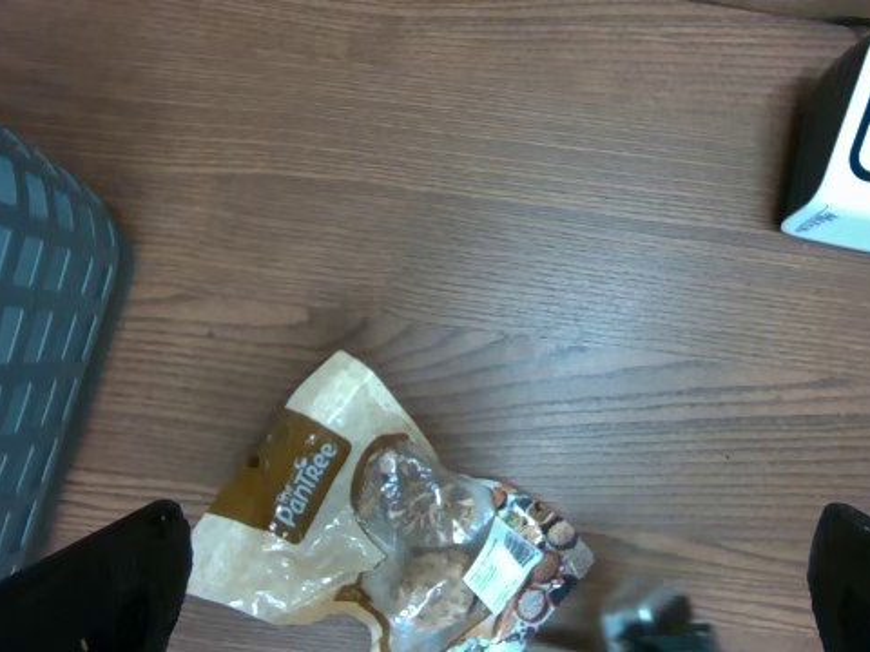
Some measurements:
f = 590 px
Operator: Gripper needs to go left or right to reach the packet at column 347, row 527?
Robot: With the gripper as reference, the packet at column 347, row 527 sits to the left.
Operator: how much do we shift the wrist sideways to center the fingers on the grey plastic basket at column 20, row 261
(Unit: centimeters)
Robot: I need to move sideways to line up with the grey plastic basket at column 20, row 261, and the move is 21.9 cm left.
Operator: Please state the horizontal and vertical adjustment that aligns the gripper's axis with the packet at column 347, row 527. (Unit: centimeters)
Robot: To center the packet at column 347, row 527 on the tool axis, the gripper moves 8.8 cm left and 19.1 cm down.
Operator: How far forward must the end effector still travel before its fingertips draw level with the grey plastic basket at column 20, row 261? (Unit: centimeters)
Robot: Counting only the direction the gripper points, the grey plastic basket at column 20, row 261 is ahead of the jaw tips by 18.5 cm.
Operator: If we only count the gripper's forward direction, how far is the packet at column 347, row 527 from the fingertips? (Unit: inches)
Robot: The forward distance from the fingertips along the gripper's pointing direction to the packet at column 347, row 527 is 7.6 in.
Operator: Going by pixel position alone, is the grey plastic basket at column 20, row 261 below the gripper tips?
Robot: No.
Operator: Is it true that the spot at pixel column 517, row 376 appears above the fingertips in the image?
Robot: Yes.
